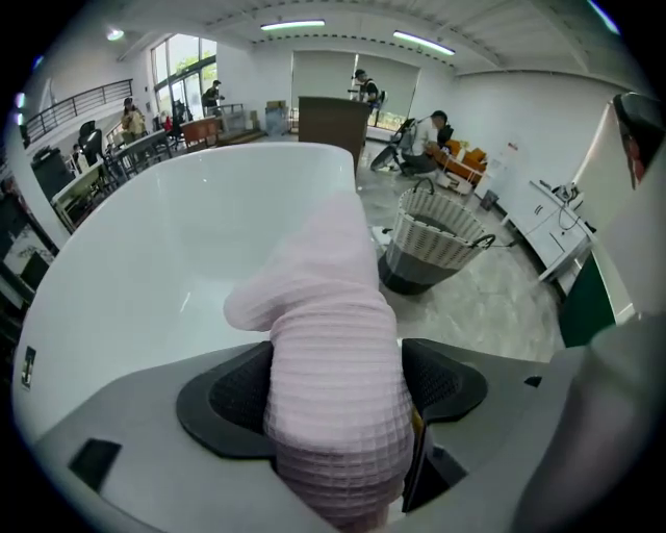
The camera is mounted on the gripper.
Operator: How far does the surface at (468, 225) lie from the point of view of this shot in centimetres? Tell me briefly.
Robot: Depth: 62 cm.
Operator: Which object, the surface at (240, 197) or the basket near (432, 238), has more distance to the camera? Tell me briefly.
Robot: The basket near (432, 238).
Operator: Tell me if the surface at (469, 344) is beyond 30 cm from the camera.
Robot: Yep
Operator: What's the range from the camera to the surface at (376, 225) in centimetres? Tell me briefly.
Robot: Maybe 113 cm.
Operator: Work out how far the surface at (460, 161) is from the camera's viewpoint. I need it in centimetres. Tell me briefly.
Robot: I'd say 182 cm.
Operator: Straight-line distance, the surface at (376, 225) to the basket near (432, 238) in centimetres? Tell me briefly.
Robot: Best guess: 70 cm.
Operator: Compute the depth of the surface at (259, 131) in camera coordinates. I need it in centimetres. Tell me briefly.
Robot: I'd estimate 331 cm.
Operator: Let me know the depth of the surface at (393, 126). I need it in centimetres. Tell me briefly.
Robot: 370 cm, roughly.
